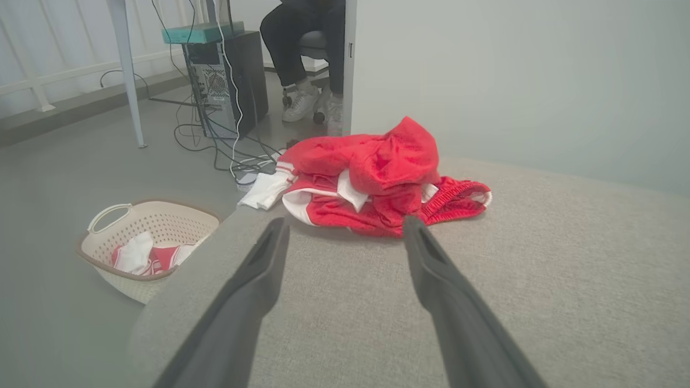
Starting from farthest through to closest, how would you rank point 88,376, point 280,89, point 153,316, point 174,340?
point 280,89
point 88,376
point 153,316
point 174,340

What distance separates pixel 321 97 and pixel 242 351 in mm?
1933

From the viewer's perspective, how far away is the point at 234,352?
6.3cm

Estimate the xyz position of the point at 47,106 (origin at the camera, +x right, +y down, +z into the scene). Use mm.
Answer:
(-1809, -538, 1697)

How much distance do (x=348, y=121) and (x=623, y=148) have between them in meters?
0.73

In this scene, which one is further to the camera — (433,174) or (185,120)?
(185,120)

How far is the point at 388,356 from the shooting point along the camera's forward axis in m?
0.23

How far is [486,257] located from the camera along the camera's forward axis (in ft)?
0.98

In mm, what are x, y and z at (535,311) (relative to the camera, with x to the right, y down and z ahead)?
(173, 107, 248)

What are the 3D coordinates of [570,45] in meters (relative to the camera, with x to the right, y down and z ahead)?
(0.510, -0.337, 0.629)

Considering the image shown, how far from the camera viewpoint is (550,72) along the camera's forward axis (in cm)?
66.8

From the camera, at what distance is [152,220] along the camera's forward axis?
0.81m

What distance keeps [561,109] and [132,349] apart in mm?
926

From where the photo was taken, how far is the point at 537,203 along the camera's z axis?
0.39 meters

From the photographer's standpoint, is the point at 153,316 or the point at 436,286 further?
the point at 153,316

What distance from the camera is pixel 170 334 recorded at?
25.0cm

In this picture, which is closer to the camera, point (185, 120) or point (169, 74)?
point (185, 120)

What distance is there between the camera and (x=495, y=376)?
5.2 cm

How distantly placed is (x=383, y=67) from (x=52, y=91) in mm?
2115

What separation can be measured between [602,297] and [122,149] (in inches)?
76.05

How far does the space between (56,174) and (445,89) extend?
1.74 metres

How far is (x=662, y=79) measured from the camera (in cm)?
59.3

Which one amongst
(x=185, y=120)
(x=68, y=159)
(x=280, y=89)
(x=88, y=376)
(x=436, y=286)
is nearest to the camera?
(x=436, y=286)
